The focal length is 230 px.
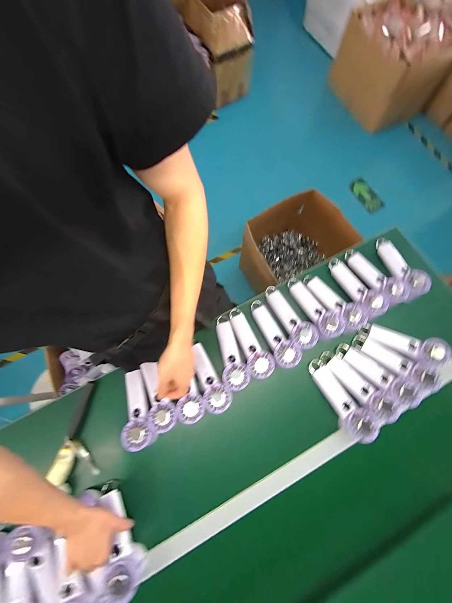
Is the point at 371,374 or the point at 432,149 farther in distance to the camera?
the point at 432,149

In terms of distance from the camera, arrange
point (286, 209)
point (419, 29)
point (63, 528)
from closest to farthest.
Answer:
point (63, 528) → point (286, 209) → point (419, 29)

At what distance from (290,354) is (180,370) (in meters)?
0.287

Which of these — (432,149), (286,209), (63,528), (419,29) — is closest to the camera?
(63,528)

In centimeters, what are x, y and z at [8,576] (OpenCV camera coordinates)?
(-45.2, 57.2, 47.0)

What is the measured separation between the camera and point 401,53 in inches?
66.58

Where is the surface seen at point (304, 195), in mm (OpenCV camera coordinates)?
(414, -559, 1194)

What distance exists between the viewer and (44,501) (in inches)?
14.23

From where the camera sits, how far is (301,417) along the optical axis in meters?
0.622

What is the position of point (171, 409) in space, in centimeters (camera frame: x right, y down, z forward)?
(-13.0, 25.6, 53.5)

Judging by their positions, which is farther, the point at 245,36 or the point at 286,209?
the point at 245,36

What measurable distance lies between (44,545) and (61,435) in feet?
0.674

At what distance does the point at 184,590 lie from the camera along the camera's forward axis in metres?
1.101

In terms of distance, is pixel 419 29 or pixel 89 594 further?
pixel 419 29

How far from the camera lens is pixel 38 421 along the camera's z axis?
0.557m

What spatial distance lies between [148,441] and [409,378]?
2.068 ft

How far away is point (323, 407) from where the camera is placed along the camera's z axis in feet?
1.987

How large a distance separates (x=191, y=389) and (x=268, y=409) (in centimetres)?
25.3

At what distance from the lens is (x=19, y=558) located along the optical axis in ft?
1.560

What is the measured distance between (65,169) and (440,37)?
112.11 inches

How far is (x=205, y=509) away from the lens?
52.6 cm

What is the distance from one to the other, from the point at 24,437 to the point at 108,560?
1.065 ft

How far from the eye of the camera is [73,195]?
186mm
